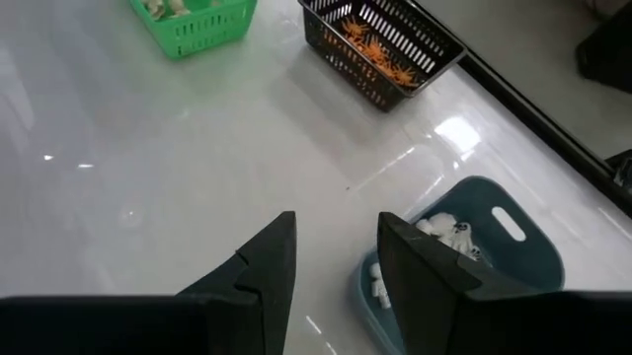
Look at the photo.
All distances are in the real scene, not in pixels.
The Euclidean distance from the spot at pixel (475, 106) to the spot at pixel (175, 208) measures fourteen inches.
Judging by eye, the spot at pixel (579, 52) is seventy-six inches from the camera.
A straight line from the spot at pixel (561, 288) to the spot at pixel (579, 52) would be ninety-three inches long.
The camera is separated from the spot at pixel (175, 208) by ten inches.
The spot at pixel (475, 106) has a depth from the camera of fifteen inches.
